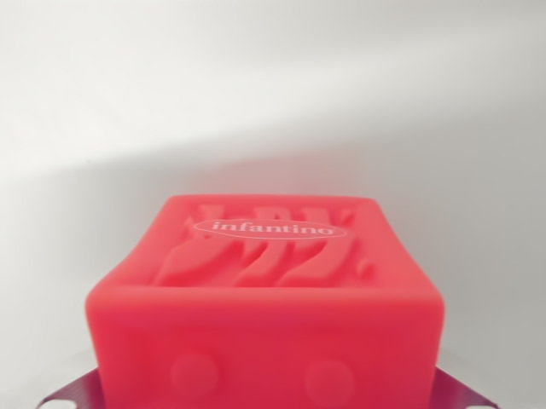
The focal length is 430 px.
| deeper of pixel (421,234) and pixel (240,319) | Pixel (421,234) |
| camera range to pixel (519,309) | 6 inches |
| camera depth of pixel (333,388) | 3 inches |
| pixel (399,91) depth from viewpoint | 5 inches |
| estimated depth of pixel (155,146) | 5 inches |
